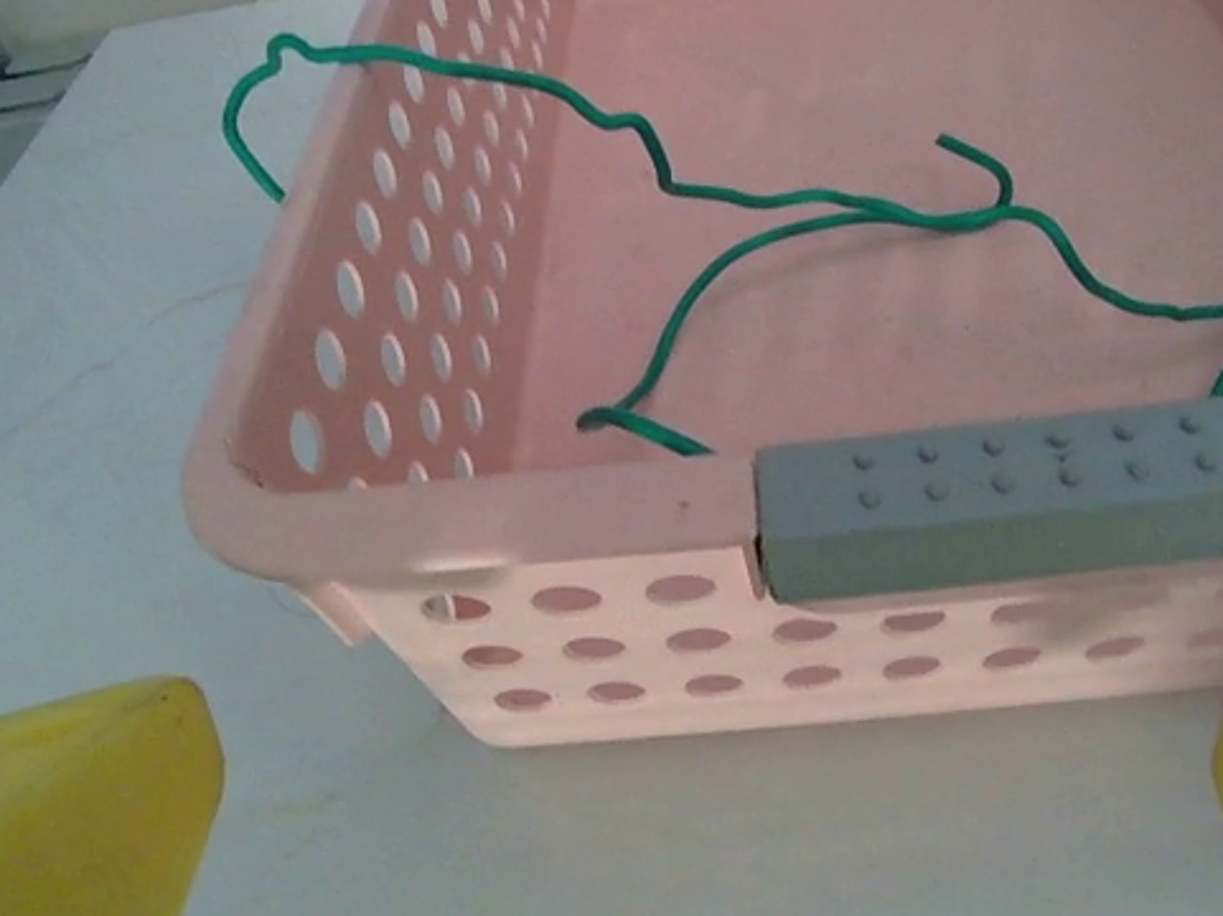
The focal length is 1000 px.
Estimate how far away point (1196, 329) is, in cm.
20.5
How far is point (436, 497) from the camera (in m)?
0.104
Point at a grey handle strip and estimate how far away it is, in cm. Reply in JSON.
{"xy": [1130, 484], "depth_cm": 9.3}
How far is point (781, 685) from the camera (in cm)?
14.7
